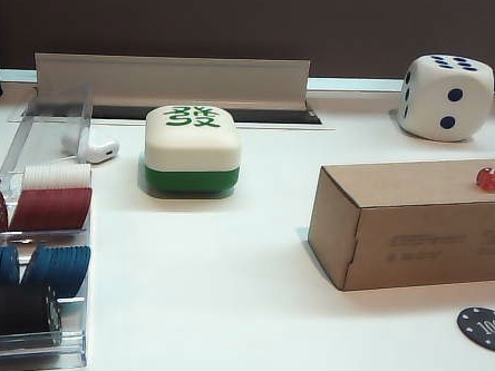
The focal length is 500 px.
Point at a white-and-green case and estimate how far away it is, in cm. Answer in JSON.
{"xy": [192, 147], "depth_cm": 43.5}
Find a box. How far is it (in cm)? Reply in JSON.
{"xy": [417, 224], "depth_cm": 33.5}
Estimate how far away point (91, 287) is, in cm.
35.1
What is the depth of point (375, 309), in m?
0.339
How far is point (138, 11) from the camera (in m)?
0.682
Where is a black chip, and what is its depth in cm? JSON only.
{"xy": [489, 329], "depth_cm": 32.3}
